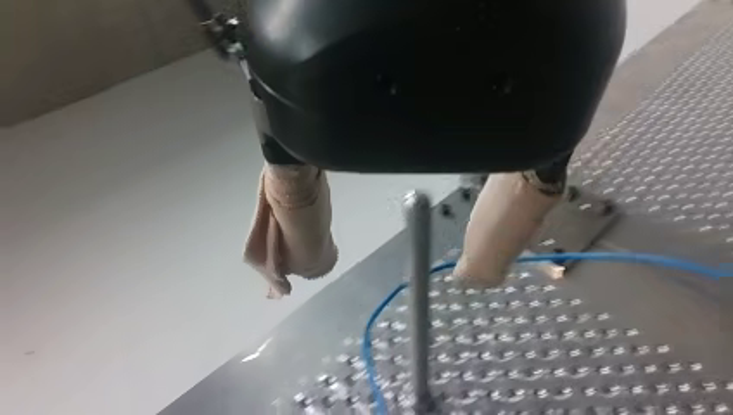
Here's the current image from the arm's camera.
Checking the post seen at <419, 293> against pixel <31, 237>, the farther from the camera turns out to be pixel <31, 237>.
